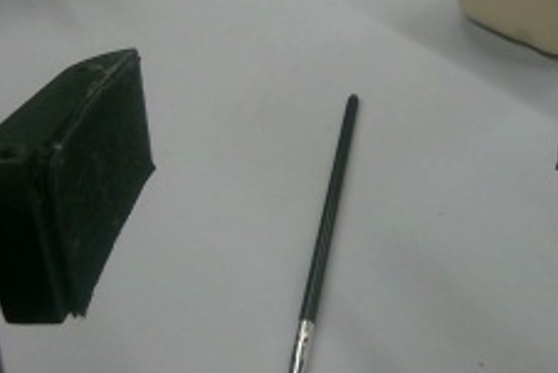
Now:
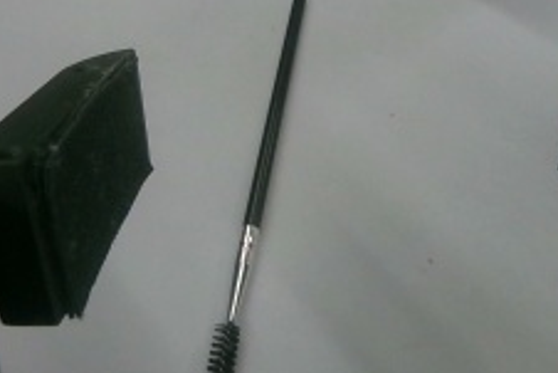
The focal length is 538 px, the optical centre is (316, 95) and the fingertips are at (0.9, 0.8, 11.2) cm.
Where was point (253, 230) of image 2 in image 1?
[308, 324]
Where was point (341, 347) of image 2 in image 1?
out of view
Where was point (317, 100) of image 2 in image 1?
[369, 198]
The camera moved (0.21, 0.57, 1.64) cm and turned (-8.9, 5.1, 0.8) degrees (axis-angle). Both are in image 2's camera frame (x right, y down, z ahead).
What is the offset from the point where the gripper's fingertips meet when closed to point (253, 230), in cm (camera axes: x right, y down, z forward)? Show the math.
Same point in image 1: (308, 324)
Lens distortion: small
With the camera's turn undone = (308, 324) rotated by (8.9, -5.1, -0.8) degrees = (264, 232)
Parallax in x = 264 − 253 = 11 px
Pixels from centre = 264 − 316 = -52 px
Depth = (focal length × move right − pixels from centre × move ahead) ÷ parallax = (538 × 0.21 − (-52) × 1.64) ÷ 11 = (112.98 − (-85.28)) ÷ 11 = 198.26 ÷ 11 = 18.0 cm
Right of the camera = (x − centre x) × depth ÷ focal length = (253 − 316) × 18.0 ÷ 538 = -2.1 cm
Down from the camera = (y − centre y) × depth ÷ focal length = (230 − 95) × 18.0 ÷ 538 = 4.5 cm
Offset = (right, down, depth) − fingertips = (-2.1, 4.5, 18.0) − (0.9, 0.8, 11.2) = (-3.0, 3.7, 6.8) cm
Between the fingers? no
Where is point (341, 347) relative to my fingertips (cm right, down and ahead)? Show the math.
Same point in image 1: out of view, so can't triangulate
Depth by eye ≈ 15.0 cm
Right of the camera = (x − centre x) × depth ÷ focal length = (341 − 316) × 15.0 ÷ 538 = 0.7 cm
Down from the camera = (y − centre y) × depth ÷ focal length = (347 − 95) × 15.0 ÷ 538 = 7.0 cm
Offset = (right, down, depth) − fingertips = (0.7, 7.0, 15.0) − (0.9, 0.8, 11.2) = (-0.2, 6.2, 3.8) cm
Between the fingers? no
